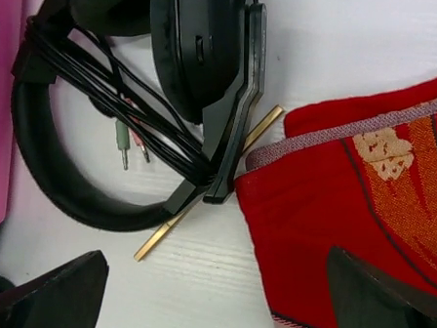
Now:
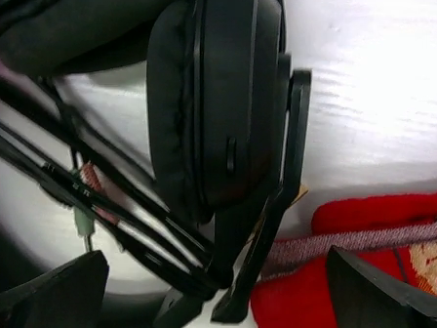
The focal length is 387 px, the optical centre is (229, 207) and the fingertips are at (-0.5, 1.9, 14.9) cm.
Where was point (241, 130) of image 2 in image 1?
[205, 31]
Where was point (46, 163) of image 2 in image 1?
[101, 89]
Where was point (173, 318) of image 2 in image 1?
[177, 198]
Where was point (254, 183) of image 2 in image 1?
[224, 81]
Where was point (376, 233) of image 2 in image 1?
[329, 130]
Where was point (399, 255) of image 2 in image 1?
[345, 143]
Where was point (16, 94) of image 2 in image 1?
[86, 55]
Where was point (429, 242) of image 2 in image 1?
[368, 131]
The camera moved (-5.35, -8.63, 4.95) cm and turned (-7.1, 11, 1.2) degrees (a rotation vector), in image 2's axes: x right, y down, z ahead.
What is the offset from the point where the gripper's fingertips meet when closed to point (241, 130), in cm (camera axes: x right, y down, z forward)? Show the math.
In image 1: (205, 31)
Lens distortion: small
With the camera's turn undone = (205, 31) rotated by (7.1, -11, -1.2) degrees = (119, -37)
Shift in y = -37 - 130 = -167 px
Pixels from centre = -37 - 207 = -244 px
Depth = (focal length * move down - pixels from centre * move ahead) / shift = (387 * (-8.63) - (-244) * 4.95) / (-167) = (-3339.81 - (-1207.8)) / (-167) = -2132.01 / (-167) = 12.8 cm
Right of the camera = (x - centre x) * depth / focal length = (241 - 229) * 12.8 / 387 = 0.4 cm
Down from the camera = (y - centre y) * depth / focal length = (130 - 207) * 12.8 / 387 = -2.5 cm
Offset = (right, down, depth) - fingertips = (0.4, -2.5, 12.8) - (-0.5, 1.9, 14.9) = (0.9, -4.4, -2.1) cm
If I closed now, would that point be between the fingertips? no
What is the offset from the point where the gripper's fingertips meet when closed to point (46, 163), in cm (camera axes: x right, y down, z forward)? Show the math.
In image 1: (101, 89)
Lens distortion: small
With the camera's turn undone = (101, 89) rotated by (7.1, -11, -1.2) degrees = (-1, 24)
Shift in y = 24 - 163 = -139 px
Pixels from centre = 24 - 207 = -183 px
Depth = (focal length * move down - pixels from centre * move ahead) / shift = (387 * (-8.63) - (-183) * 4.95) / (-139) = (-3339.81 - (-905.85)) / (-139) = -2433.96 / (-139) = 17.5 cm
Right of the camera = (x - centre x) * depth / focal length = (46 - 229) * 17.5 / 387 = -8.3 cm
Down from the camera = (y - centre y) * depth / focal length = (163 - 207) * 17.5 / 387 = -2.0 cm
Offset = (right, down, depth) - fingertips = (-8.3, -2.0, 17.5) - (-0.5, 1.9, 14.9) = (-7.8, -3.9, 2.6) cm
If I closed now, would that point be between the fingertips? no
